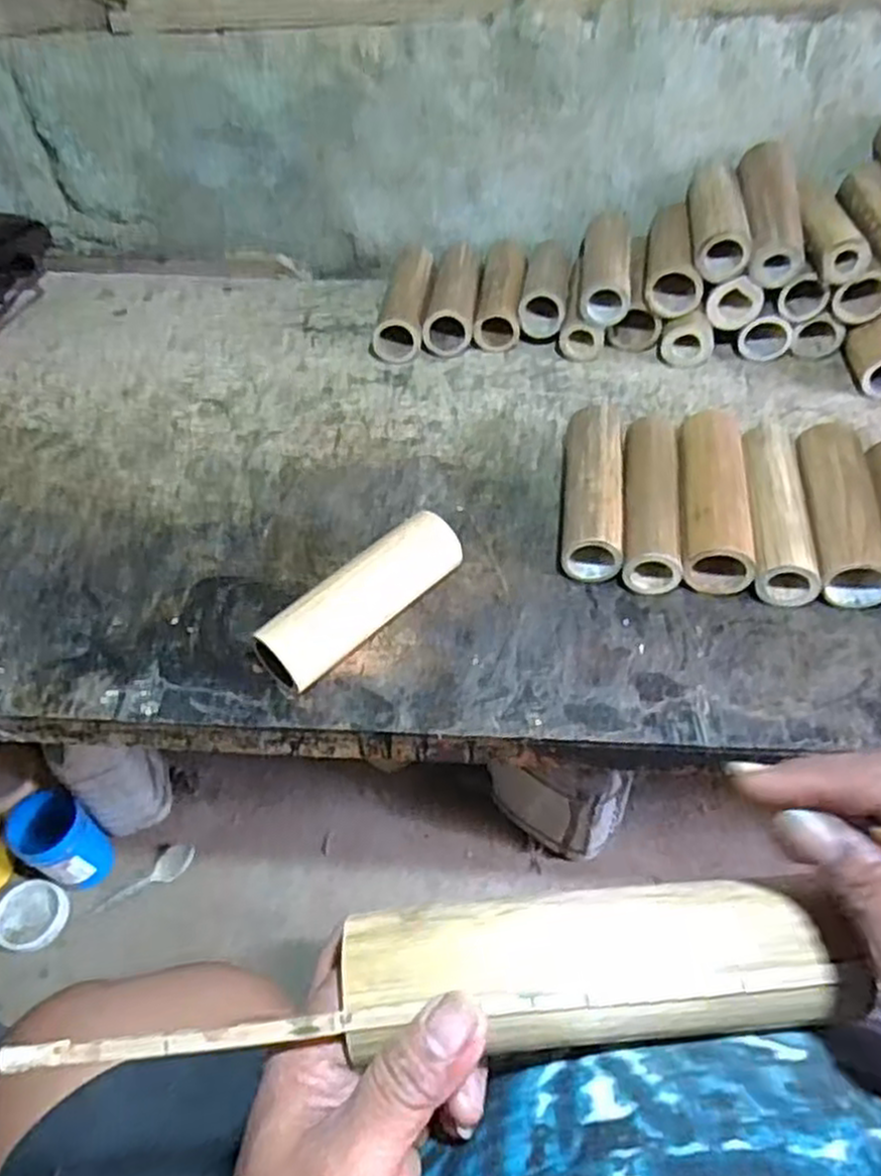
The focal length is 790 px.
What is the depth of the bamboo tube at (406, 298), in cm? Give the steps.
Edge pixels: (411, 246), (393, 365)
Actual span ≈ 14.1 cm
Span in the image = √((411 - 393)² + (365 - 246)²) = 120 px
Depth = focal length · actual span / span in the image = 790 · 14.1 / 120 = 92.8 cm
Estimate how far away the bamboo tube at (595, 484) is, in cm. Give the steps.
Edge pixels: (594, 406), (590, 584)
Actual span ≈ 15.8 cm
Span in the image = √((594 - 590)² + (584 - 406)²) = 178 px
Depth = focal length · actual span / span in the image = 790 · 15.8 / 178 = 70.1 cm
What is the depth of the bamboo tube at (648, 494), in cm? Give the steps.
Edge pixels: (653, 415), (653, 595)
Actual span ≈ 15.8 cm
Span in the image = 595 - 415 = 180 px
Depth = focal length · actual span / span in the image = 790 · 15.8 / 180 = 69.3 cm
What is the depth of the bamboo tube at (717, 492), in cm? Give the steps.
Edge pixels: (713, 411), (720, 595)
Actual span ≈ 16.0 cm
Span in the image = √((720 - 713)² + (595 - 411)²) = 184 px
Depth = focal length · actual span / span in the image = 790 · 16.0 / 184 = 68.7 cm
